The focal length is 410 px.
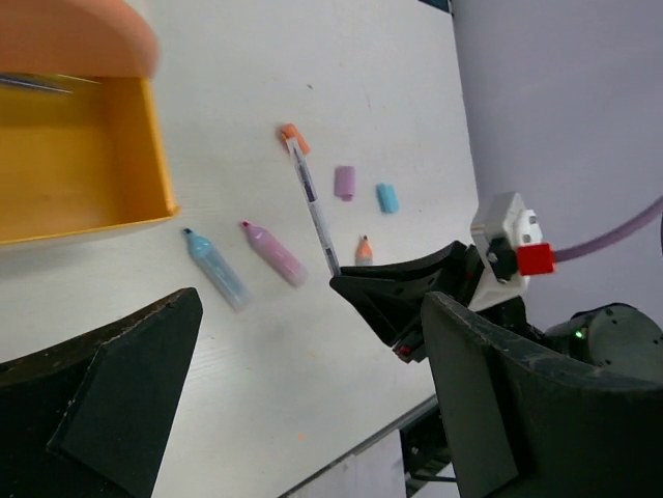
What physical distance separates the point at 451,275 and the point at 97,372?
10.46 inches

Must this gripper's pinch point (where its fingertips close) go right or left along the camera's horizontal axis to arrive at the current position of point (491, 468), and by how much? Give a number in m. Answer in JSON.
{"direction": "right", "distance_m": 0.042}

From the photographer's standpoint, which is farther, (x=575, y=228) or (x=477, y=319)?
(x=575, y=228)

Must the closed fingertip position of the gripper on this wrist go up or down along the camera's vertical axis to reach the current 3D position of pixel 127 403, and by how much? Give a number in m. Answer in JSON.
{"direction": "down", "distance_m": 0.020}

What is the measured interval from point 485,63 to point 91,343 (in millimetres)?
885

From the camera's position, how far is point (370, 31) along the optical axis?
2.004 ft

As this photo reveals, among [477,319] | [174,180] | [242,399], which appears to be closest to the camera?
[477,319]

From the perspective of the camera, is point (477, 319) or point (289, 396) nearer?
point (477, 319)

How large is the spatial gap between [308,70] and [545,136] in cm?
47.6

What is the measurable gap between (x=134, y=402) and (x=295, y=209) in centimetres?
41.1

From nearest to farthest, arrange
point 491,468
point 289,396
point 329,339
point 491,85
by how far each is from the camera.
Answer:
point 491,468 < point 289,396 < point 329,339 < point 491,85

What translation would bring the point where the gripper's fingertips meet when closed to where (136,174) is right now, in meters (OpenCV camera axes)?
(-0.114, -0.066, 0.108)

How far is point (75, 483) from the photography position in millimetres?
81

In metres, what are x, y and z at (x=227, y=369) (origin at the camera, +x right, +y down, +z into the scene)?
(-0.103, 0.124, 0.432)

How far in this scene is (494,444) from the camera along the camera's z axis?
0.086 m

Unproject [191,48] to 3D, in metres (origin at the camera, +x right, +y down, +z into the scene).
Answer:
(-0.139, -0.214, 0.423)

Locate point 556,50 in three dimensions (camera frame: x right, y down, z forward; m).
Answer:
(0.407, -0.353, 0.702)

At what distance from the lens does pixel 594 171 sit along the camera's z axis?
0.692m

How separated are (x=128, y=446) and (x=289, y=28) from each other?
20.73 inches

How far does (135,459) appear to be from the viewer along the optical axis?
103 millimetres

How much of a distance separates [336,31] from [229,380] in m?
0.478

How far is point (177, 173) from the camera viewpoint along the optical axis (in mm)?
408

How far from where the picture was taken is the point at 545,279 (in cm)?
78.2

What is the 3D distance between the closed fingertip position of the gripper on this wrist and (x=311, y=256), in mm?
365

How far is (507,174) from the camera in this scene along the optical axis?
0.800 m

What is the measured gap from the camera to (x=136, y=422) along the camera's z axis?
0.103 m

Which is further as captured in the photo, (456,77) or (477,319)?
(456,77)
